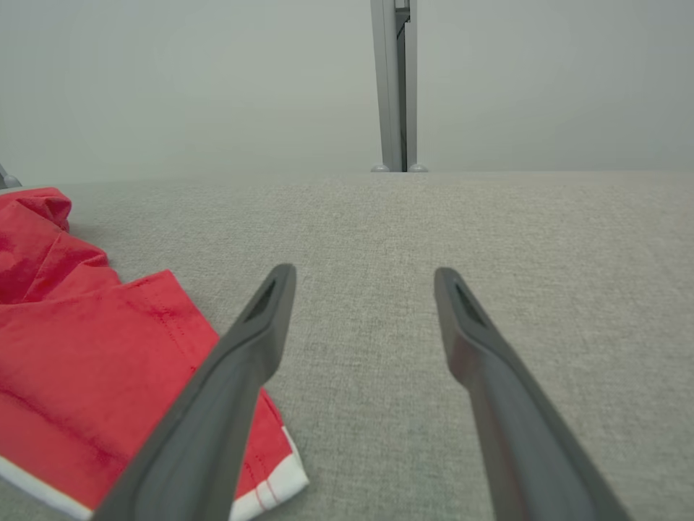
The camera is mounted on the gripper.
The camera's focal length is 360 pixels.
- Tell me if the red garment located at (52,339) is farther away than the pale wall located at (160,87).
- no
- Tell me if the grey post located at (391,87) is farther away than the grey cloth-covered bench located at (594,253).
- yes
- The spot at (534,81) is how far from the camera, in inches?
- It's about 20.5 inches away.
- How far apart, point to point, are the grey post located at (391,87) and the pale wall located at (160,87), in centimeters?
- They're about 42.5 centimeters apart.
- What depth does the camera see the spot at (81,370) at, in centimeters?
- The spot at (81,370) sits about 16.6 centimeters away.
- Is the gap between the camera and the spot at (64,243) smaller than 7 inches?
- no
